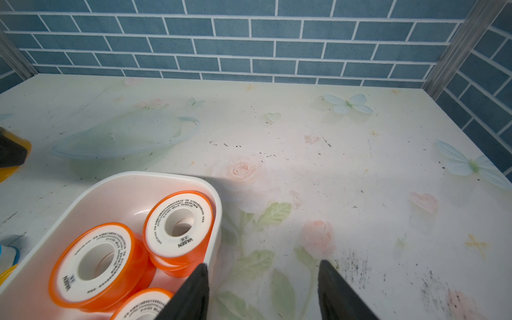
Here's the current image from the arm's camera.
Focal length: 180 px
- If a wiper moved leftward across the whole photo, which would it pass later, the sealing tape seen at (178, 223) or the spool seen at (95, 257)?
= the spool
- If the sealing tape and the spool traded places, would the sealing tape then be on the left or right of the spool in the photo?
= left
